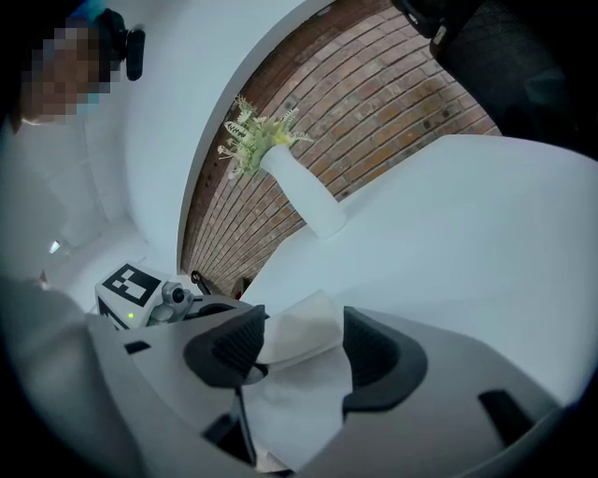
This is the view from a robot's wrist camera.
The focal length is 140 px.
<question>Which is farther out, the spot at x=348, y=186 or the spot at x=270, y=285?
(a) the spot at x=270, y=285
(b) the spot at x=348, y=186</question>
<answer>(b)</answer>
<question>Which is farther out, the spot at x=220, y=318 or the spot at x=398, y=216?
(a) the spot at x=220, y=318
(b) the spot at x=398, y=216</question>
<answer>(b)</answer>
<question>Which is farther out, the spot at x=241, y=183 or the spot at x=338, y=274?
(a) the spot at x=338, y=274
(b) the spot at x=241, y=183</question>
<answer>(b)</answer>
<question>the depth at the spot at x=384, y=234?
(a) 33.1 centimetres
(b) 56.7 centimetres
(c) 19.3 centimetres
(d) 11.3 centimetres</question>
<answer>(c)</answer>
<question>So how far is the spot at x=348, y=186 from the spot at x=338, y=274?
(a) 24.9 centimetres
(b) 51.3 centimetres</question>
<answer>(b)</answer>
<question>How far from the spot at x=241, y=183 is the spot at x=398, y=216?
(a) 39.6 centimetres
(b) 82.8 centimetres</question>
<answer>(b)</answer>
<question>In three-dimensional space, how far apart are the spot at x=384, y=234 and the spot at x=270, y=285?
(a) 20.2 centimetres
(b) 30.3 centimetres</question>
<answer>(b)</answer>
